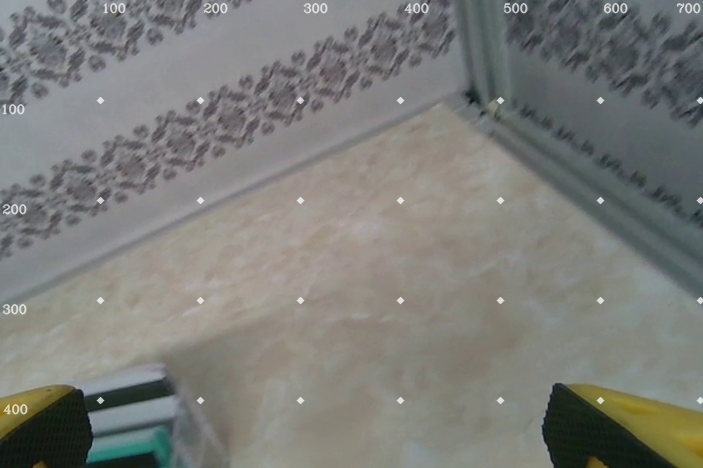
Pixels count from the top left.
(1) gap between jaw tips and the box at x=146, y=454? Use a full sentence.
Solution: From the fingertips, the distance to the box at x=146, y=454 comes to 0.204 meters.
